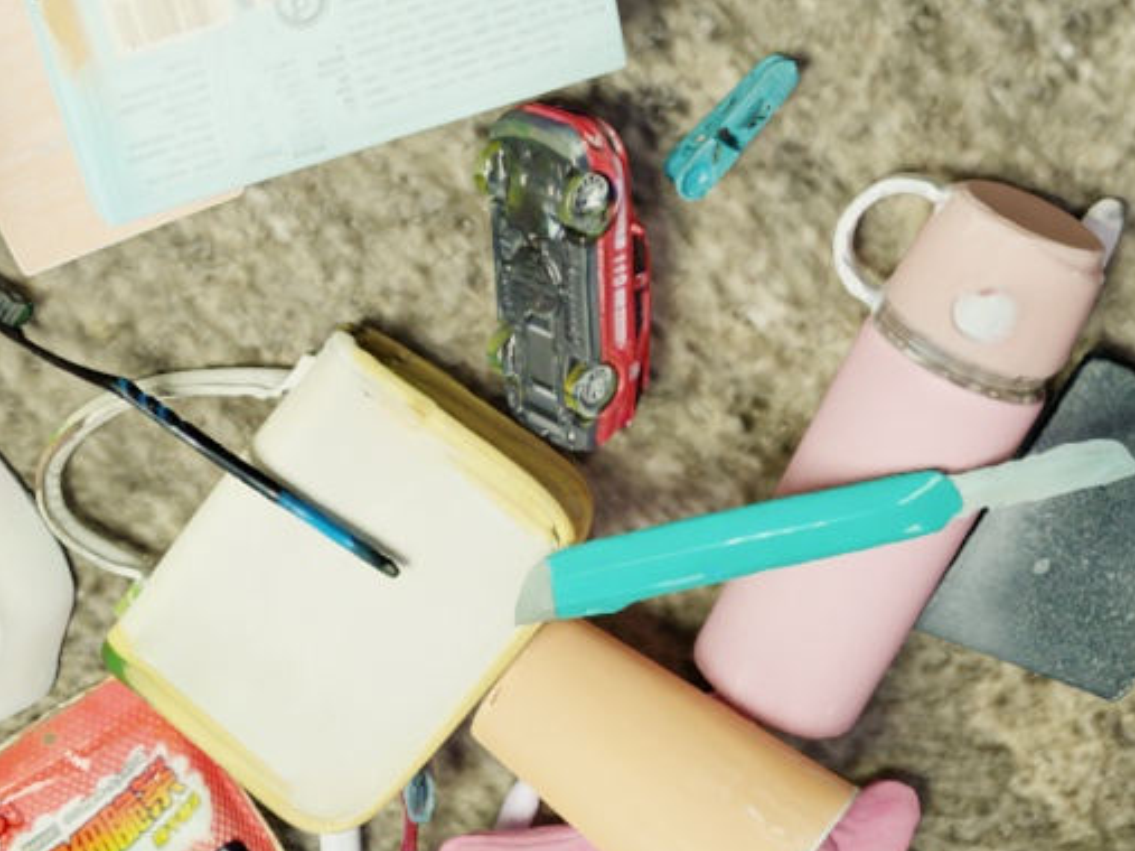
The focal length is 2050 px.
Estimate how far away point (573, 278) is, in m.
0.665
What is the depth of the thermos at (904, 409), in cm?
71.5
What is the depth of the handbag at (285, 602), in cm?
74.5
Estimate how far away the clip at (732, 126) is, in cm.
67.6
